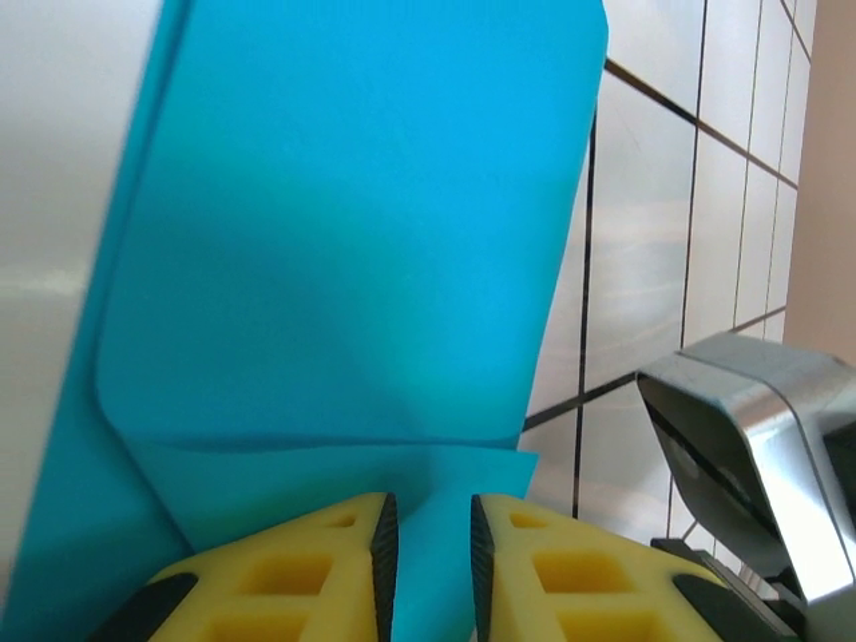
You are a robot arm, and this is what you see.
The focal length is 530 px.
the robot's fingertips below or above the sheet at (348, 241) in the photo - below
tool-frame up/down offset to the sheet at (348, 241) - up by 1.8 in
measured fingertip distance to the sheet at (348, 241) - 2.0 in
